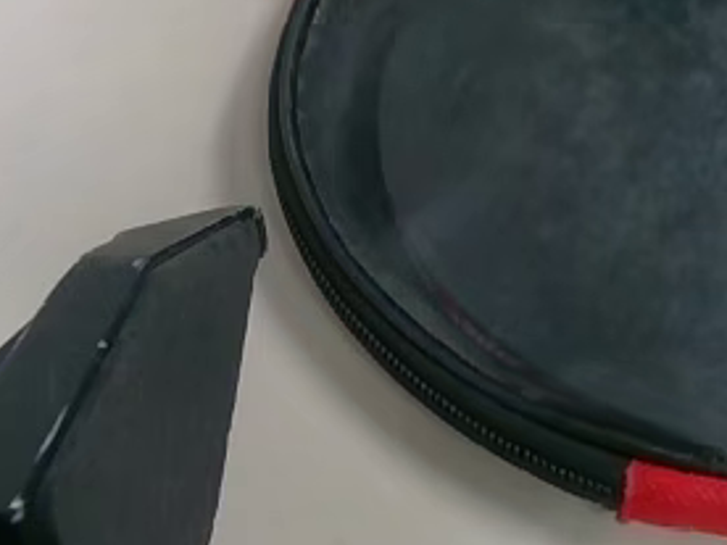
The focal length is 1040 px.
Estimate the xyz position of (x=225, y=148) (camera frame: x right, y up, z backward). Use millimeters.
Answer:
(-30, 28, -237)

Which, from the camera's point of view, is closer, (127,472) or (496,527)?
(127,472)

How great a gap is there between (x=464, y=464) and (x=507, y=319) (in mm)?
29

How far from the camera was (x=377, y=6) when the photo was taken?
0.759 ft

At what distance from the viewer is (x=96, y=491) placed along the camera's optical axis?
0.227ft

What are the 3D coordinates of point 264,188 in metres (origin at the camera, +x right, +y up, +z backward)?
(-0.021, 0.019, -0.230)

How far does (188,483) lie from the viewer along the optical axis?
0.277ft

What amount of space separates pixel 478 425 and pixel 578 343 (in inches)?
0.93

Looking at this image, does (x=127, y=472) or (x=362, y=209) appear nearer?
(x=127, y=472)

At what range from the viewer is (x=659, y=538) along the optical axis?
7.47 inches

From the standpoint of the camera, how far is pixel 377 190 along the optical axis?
20.7 centimetres

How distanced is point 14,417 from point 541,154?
0.508 ft

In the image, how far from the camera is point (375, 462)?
20.0cm

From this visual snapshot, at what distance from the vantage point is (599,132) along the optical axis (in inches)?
8.26

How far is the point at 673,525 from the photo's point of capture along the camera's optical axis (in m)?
0.173

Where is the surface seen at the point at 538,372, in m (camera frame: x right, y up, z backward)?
(0.032, -0.018, -0.185)

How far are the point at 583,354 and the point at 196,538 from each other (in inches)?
4.46

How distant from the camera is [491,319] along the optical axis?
192 mm
